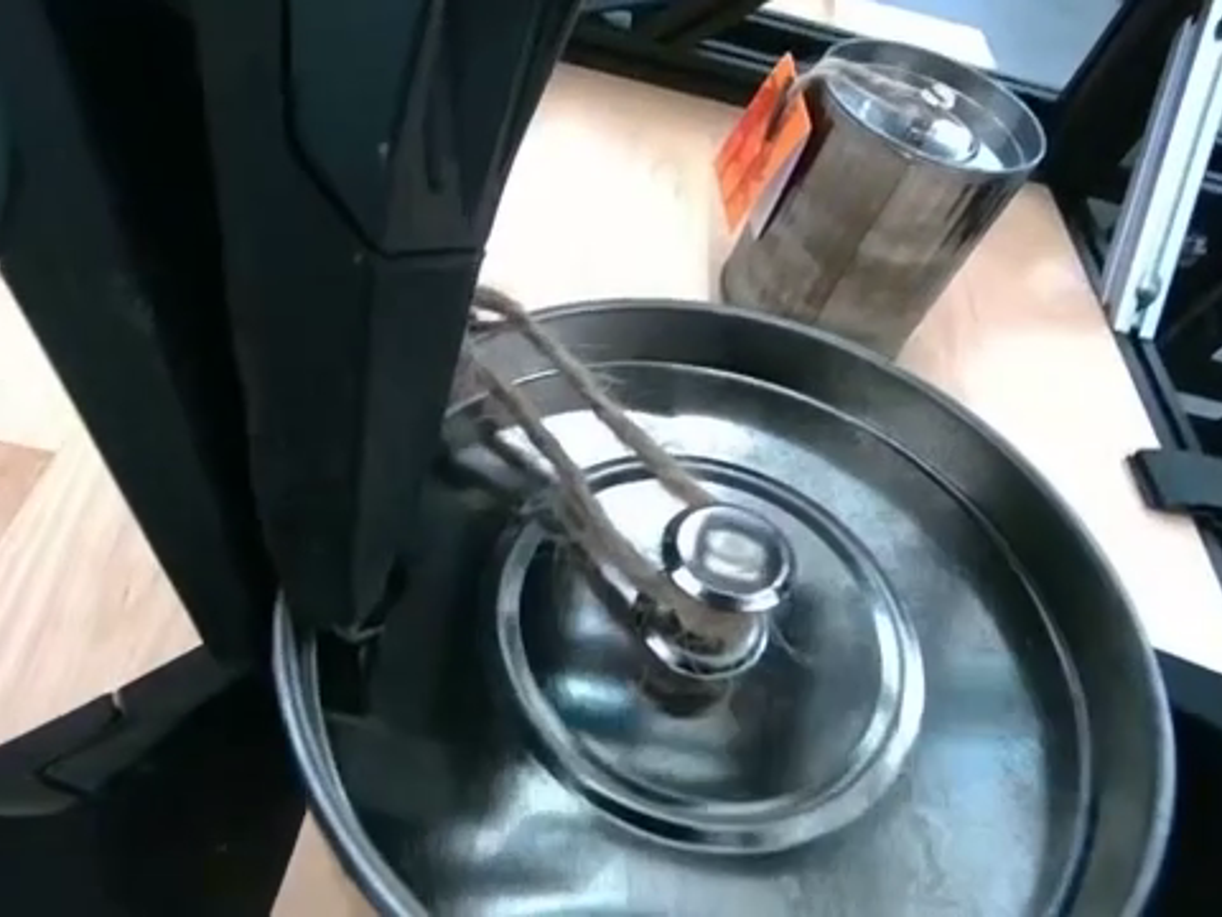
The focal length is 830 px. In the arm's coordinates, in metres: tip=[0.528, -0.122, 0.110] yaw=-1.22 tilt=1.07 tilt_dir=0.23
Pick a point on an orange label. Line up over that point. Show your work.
Orange label: at (762, 149)
Where the gripper would land: (503, 846)
Error right in the image ≈ 0.067 m
Error up in the image ≈ 0.206 m
Image right, in the arm's axes = (cos(yaw), sin(yaw)) = (cos(-1.22), sin(-1.22)) = (0.344, -0.939)
Image up, in the arm's axes = (-sin(yaw), cos(yaw)) = (0.939, 0.344)
Move = error right × image right + error up × image up = 0.067 × (0.344, -0.939) + 0.206 × (0.939, 0.344) = (0.216, 0.008) m
New position = tip + move = (0.528, -0.122) + (0.216, 0.008) = (0.744, -0.114) m
Distance to move = √(0.216² + 0.008²) = 0.216 m
Lined up before moving (within 0.02 m)? 0.216 ≥ 0.02, so no
